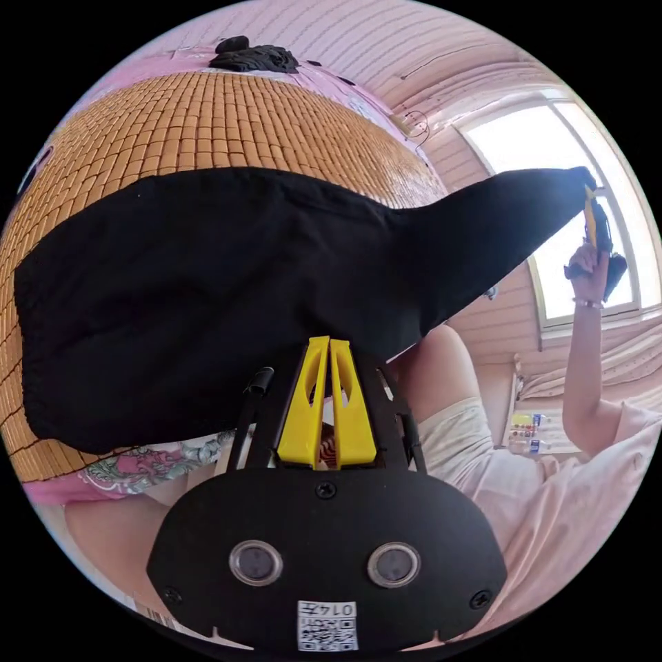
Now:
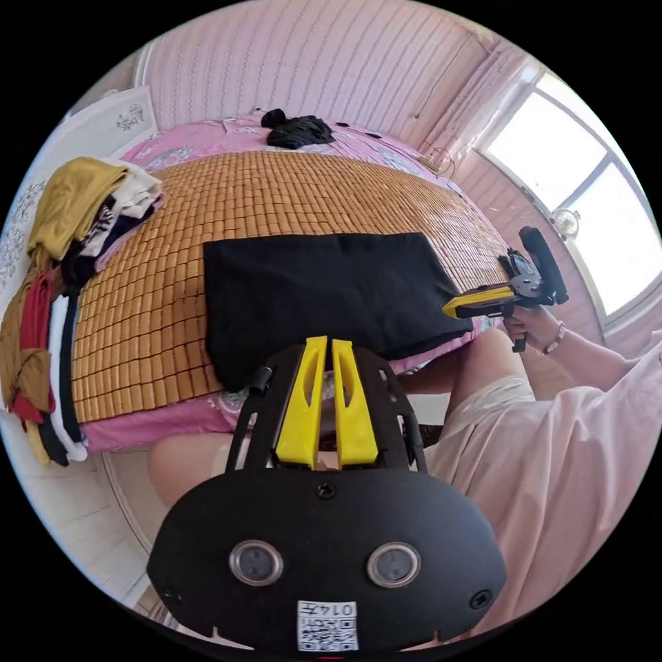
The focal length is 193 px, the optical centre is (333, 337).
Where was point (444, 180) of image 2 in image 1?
[413, 144]
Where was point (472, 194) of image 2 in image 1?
[439, 167]
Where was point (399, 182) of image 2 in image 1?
[364, 129]
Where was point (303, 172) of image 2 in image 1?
[236, 92]
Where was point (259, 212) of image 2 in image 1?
[142, 142]
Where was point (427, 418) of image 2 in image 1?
hidden
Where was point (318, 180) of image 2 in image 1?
[253, 102]
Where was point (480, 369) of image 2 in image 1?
[431, 382]
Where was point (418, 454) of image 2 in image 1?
on the gripper
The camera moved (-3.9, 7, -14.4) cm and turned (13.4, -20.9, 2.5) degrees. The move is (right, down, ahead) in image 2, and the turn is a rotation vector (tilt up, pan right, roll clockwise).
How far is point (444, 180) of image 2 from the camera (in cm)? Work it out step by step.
Same point in image 1: (413, 144)
Lens distortion: too large to triangulate
Estimated depth ~ 95.0 cm
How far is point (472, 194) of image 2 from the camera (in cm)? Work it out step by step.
Same point in image 1: (439, 167)
Lens distortion: too large to triangulate
Estimated depth ~ 121.6 cm
